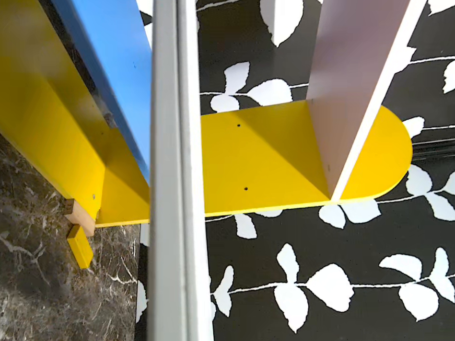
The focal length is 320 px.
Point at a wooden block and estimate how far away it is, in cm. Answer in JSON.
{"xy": [77, 238], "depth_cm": 48.3}
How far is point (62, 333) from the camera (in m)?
0.443
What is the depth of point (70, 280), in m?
0.473
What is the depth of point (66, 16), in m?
0.256
